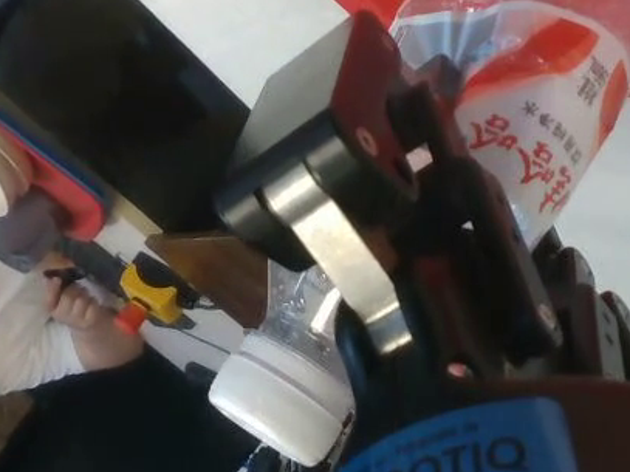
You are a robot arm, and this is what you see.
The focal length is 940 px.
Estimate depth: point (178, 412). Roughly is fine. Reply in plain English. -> The camera is separated from point (178, 412) by 2.92 m.
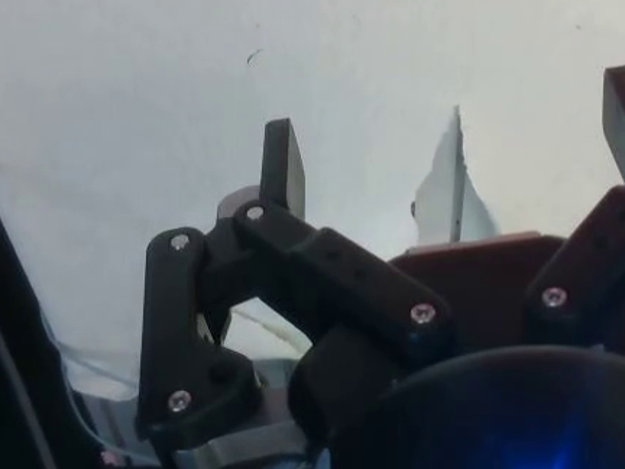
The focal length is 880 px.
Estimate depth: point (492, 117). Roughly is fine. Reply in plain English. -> The camera is separated from point (492, 117) by 0.66 m.
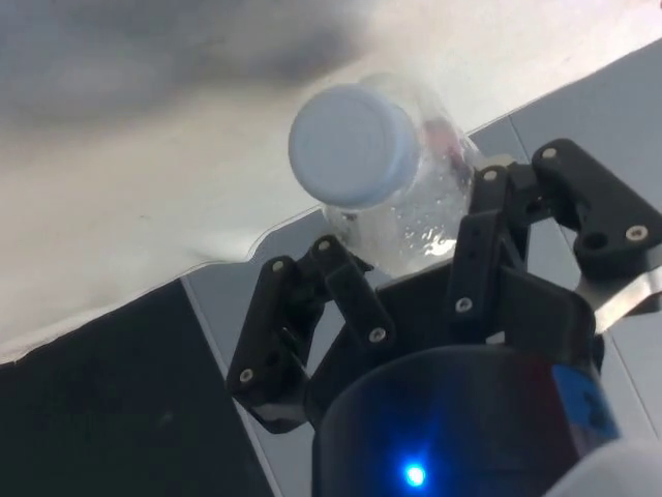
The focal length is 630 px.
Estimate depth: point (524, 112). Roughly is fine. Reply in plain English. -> The camera is separated from point (524, 112) by 1.18 m.
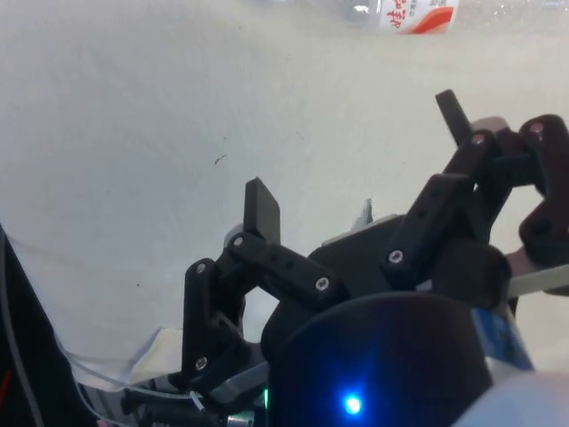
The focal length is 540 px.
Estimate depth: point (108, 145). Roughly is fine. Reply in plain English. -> The camera is separated from point (108, 145) by 0.49 m.
